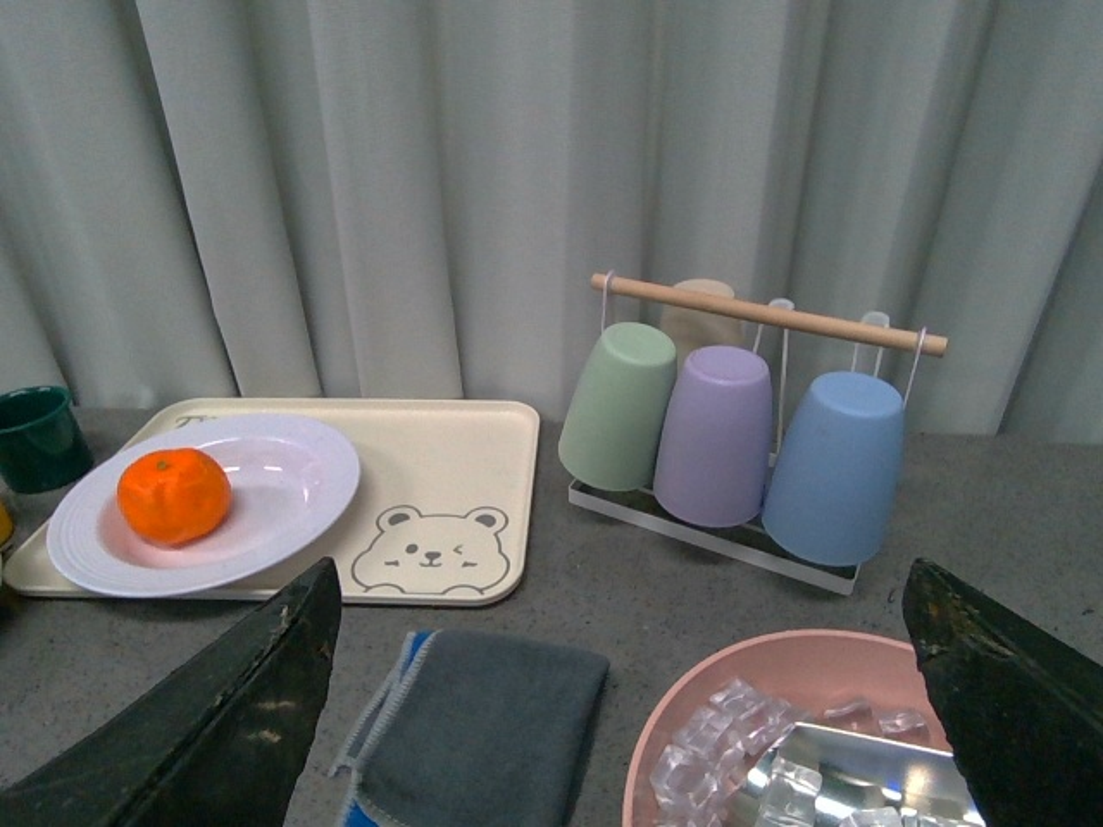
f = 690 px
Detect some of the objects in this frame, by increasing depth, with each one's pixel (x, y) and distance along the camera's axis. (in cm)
- clear ice cube: [681, 781], 29.2 cm
- clear ice cube: [733, 758], 29.7 cm
- clear ice cube: [705, 729], 30.6 cm
- clear ice cube: [738, 693], 31.6 cm
- clear ice cube: [857, 714], 32.2 cm
- pink round bowl: [816, 671], 33.2 cm
- dark gray cloth: [467, 727], 37.7 cm
- blue cup: [829, 500], 41.3 cm
- purple cup: [712, 460], 44.2 cm
- green plastic cup: [610, 433], 47.8 cm
- orange fruit: [173, 497], 50.2 cm
- cup drying rack: [748, 543], 50.8 cm
- dark green mug: [43, 447], 58.8 cm
- white plate: [292, 476], 60.2 cm
- cream bear tray: [433, 474], 61.1 cm

